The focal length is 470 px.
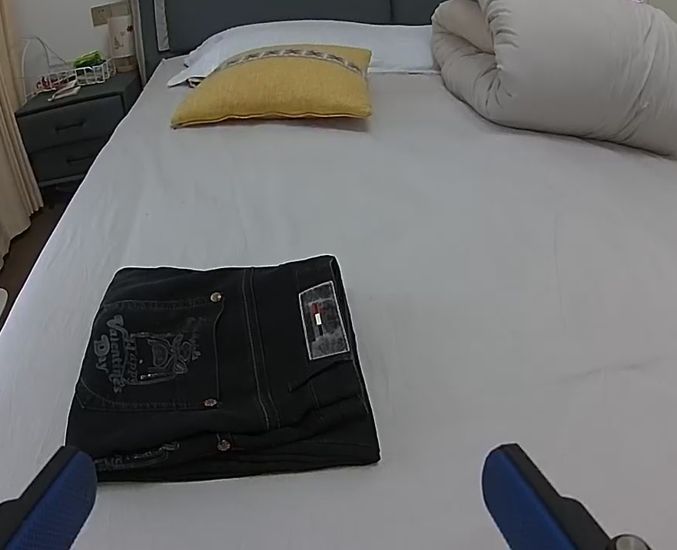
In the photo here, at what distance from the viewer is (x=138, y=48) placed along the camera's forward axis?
175.2cm

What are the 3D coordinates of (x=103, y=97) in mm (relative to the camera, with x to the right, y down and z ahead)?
(-931, -744, 1654)

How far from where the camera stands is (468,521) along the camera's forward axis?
30.2 cm

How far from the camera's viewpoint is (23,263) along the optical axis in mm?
1604

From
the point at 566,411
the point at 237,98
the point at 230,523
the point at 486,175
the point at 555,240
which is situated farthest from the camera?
the point at 237,98

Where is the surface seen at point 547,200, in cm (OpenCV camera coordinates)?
(33.9, -12.3, 70.5)

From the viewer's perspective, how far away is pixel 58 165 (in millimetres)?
1790

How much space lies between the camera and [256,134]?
2.961ft

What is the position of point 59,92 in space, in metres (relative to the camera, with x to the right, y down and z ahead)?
(-1.168, -0.818, 1.665)

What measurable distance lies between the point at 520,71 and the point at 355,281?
0.682 meters

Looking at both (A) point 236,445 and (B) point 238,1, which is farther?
(B) point 238,1

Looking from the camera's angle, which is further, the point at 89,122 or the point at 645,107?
the point at 89,122

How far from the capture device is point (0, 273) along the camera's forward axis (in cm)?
157.3

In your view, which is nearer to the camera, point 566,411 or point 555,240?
point 566,411

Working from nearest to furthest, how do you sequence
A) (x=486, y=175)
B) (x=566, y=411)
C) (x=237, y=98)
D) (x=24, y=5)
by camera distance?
(x=566, y=411) < (x=486, y=175) < (x=237, y=98) < (x=24, y=5)

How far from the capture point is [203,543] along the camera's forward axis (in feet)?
0.927

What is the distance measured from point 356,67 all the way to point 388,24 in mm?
777

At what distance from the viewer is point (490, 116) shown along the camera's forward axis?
1.001m

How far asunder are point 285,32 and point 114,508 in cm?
164.2

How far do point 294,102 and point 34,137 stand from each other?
1.409 m

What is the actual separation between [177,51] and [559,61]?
61.11 inches

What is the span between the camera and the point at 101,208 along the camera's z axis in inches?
26.47

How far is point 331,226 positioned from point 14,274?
158.2 cm
